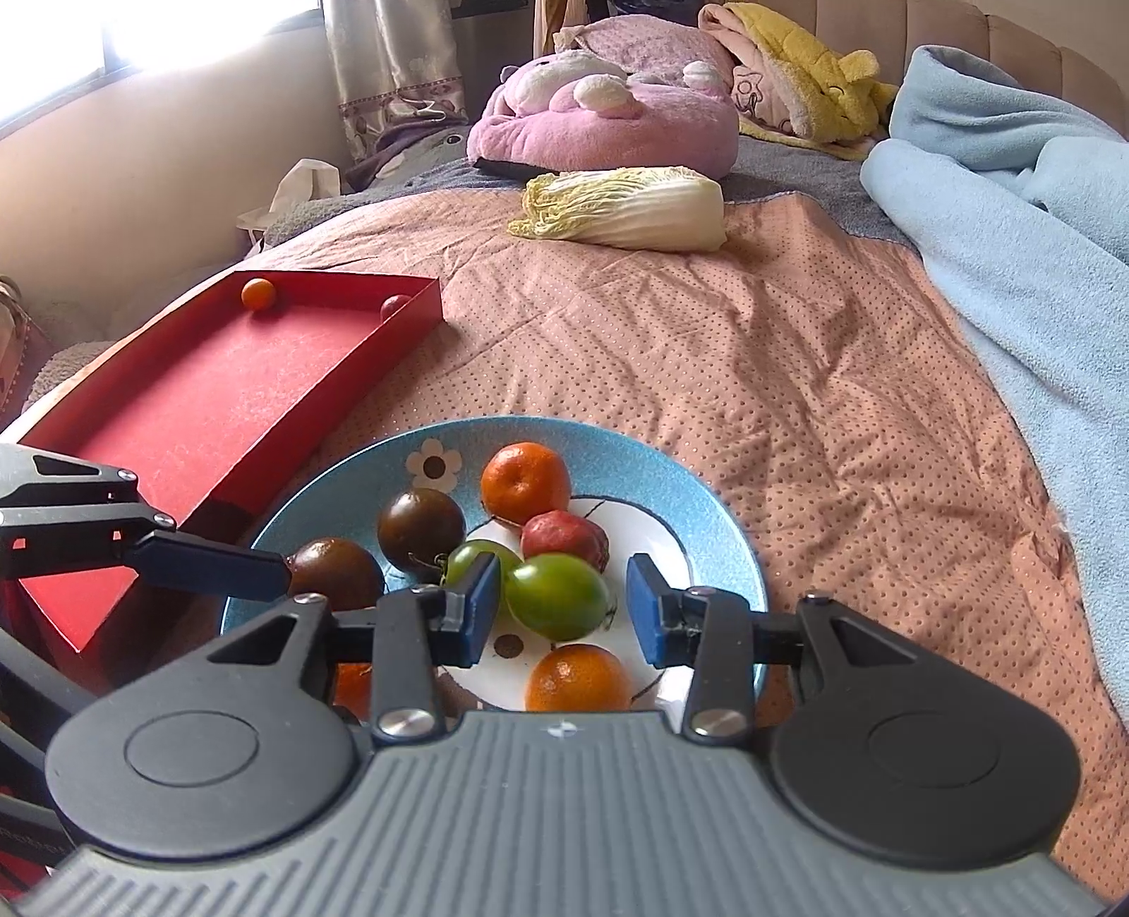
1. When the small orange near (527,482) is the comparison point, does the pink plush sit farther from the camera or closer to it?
Farther.
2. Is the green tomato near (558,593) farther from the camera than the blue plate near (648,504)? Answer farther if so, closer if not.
Closer.
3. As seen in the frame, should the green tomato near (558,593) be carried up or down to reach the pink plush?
Up.
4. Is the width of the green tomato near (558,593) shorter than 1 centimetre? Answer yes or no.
No.
